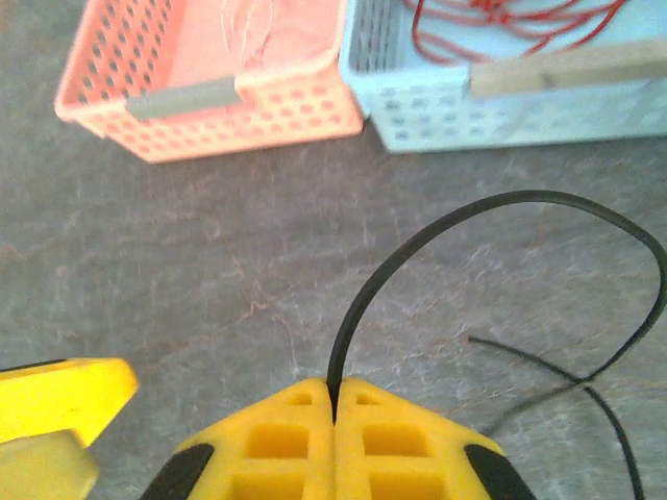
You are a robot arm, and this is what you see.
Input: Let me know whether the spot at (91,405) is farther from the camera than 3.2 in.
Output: yes
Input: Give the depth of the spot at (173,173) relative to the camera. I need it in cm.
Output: about 33.9 cm
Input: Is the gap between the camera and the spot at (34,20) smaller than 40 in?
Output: yes
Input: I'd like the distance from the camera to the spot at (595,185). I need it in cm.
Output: about 23.3 cm
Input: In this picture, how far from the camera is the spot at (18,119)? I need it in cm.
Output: about 44.1 cm
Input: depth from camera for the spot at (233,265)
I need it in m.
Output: about 0.291 m
